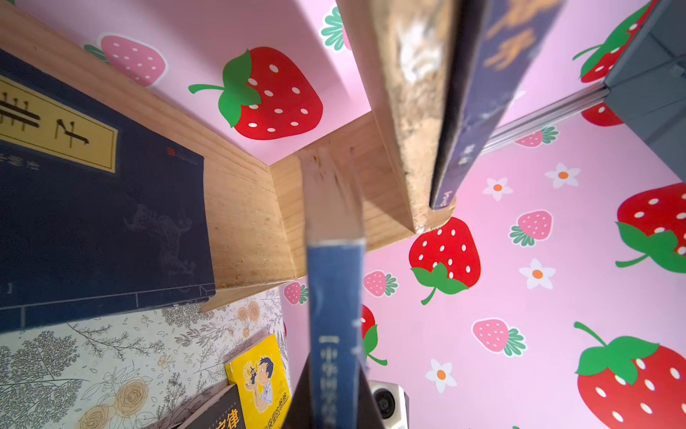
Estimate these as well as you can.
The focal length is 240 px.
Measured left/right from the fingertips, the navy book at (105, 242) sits 6 in left.
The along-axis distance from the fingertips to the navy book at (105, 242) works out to 3 in.
